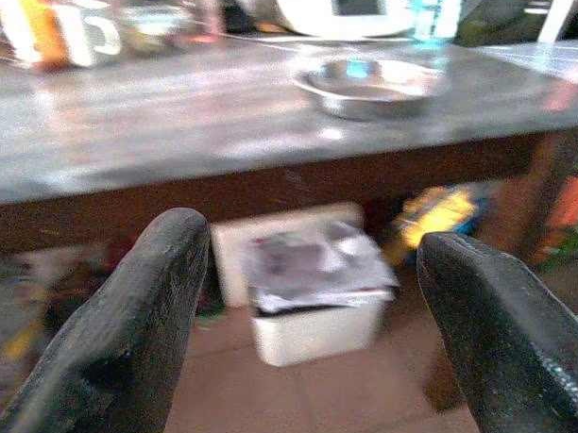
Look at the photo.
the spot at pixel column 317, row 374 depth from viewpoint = 37.3 inches
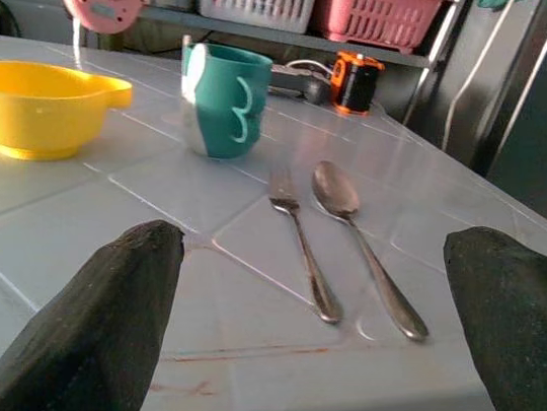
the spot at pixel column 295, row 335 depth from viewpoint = 8.2 inches
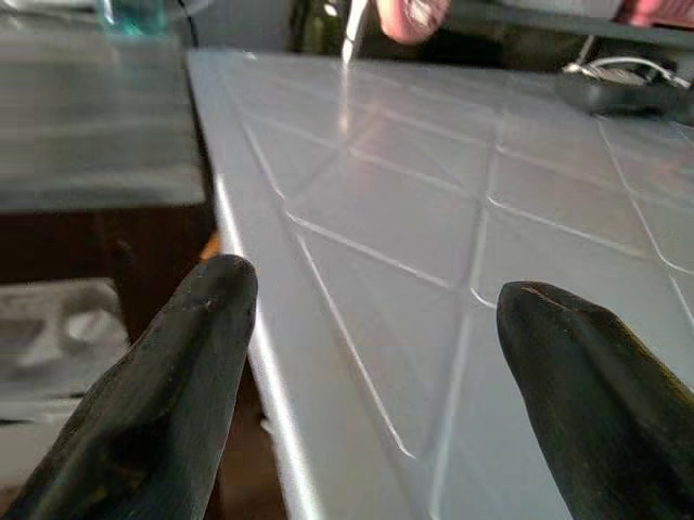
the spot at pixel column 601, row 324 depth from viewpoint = 2.9 inches
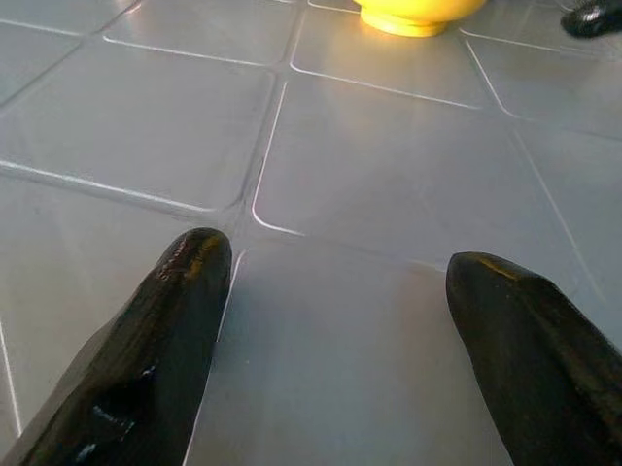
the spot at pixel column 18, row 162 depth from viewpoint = 5.3 inches
